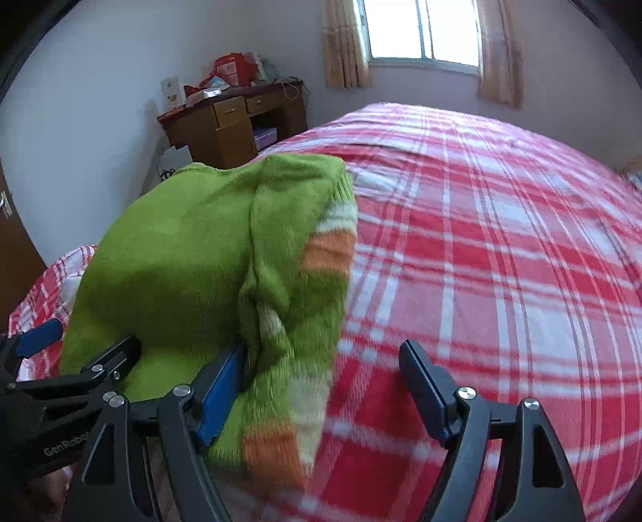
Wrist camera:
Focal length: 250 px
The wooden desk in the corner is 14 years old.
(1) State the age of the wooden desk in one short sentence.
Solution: The wooden desk is 14 years old.
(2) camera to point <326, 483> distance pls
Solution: 8.0 centimeters
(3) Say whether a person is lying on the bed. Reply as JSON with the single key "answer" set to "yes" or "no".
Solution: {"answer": "no"}
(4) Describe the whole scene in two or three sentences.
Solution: A bedroom is seen past black gripper jaws, with a bed covered in a red and white plaid spread. A green knitted garment with orange and cream bands lies on the bed. Behind it are a wooden desk with items on top and a bright window with light curtains.
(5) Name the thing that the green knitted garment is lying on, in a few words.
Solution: The plaid-covered bed.
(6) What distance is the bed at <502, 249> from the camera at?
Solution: 17.0 centimeters
